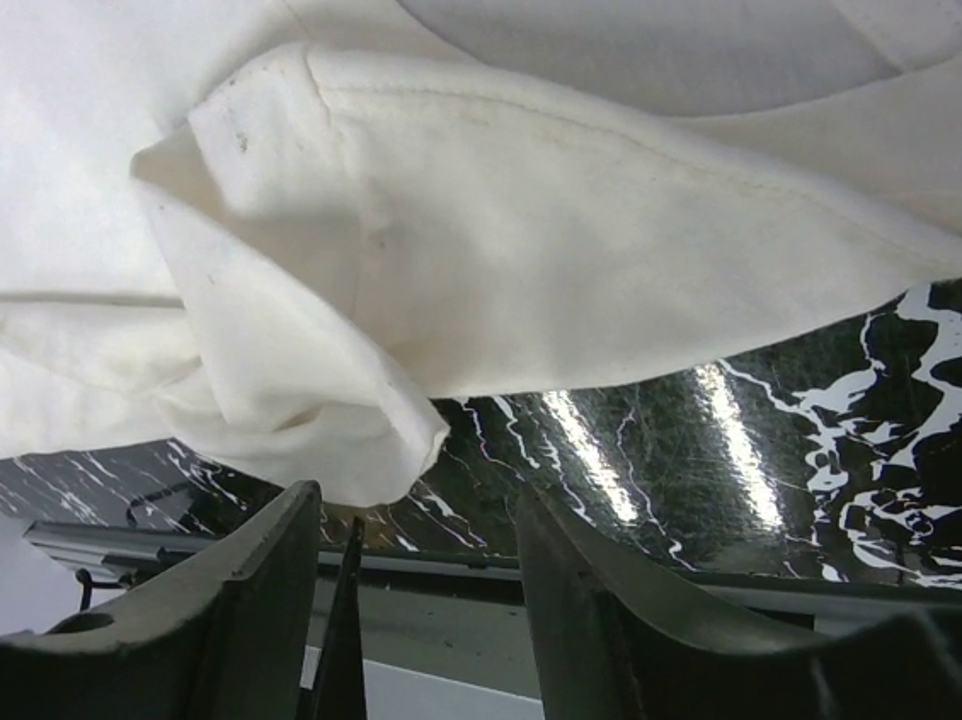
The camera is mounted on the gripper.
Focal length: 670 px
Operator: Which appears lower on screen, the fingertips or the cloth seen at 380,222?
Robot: the fingertips
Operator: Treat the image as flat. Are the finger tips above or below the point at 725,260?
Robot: below
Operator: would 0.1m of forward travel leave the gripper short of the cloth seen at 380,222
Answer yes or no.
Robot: no
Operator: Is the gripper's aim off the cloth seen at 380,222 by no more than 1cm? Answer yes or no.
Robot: no
